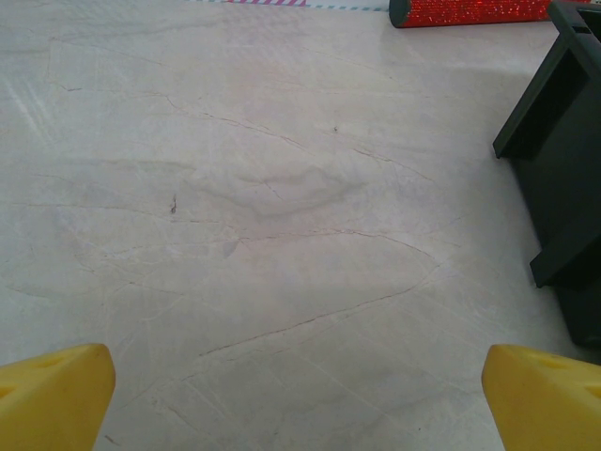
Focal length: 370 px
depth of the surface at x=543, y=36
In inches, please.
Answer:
approx. 13.5 in
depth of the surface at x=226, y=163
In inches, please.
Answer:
approx. 8.5 in
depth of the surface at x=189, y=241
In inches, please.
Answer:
approx. 7.2 in
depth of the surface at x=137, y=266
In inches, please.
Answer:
approx. 6.8 in
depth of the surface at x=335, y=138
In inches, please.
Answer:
approx. 9.3 in
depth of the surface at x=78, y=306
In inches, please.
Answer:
approx. 6.2 in
